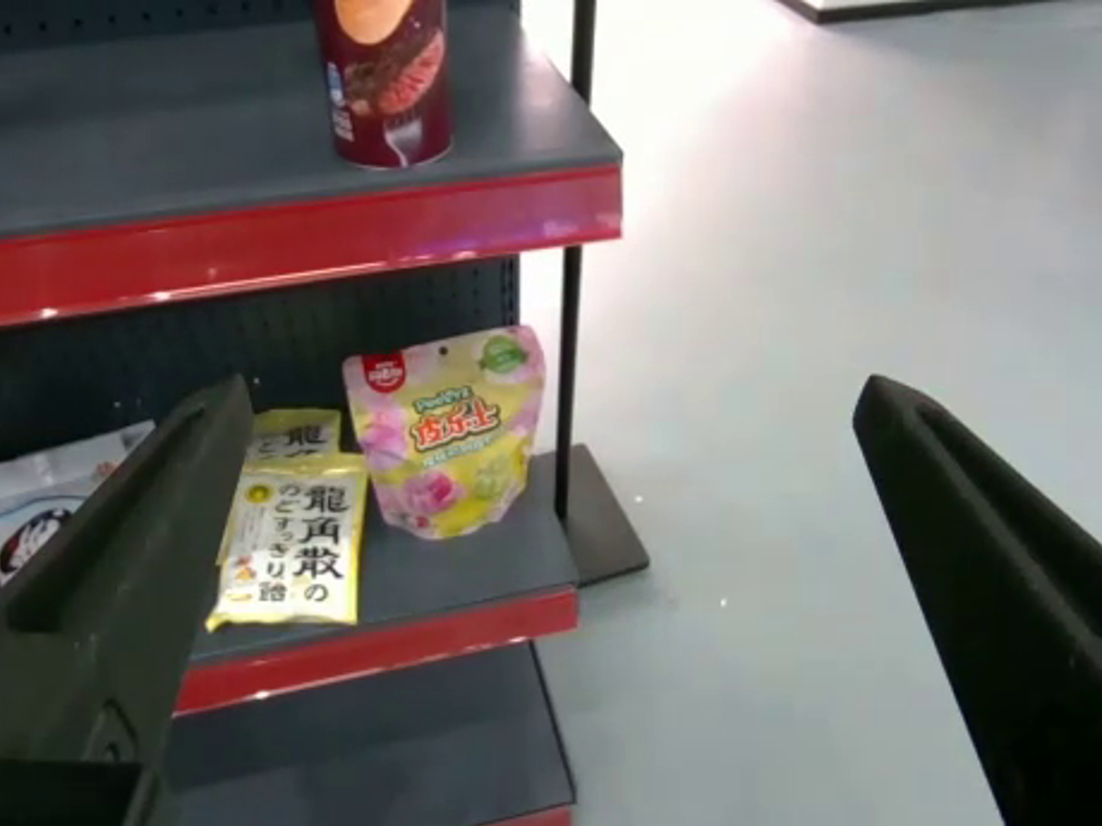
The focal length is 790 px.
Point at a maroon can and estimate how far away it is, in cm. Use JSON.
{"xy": [382, 34], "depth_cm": 38.1}
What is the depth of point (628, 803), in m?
1.166
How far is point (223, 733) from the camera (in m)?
1.081
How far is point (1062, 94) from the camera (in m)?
2.910
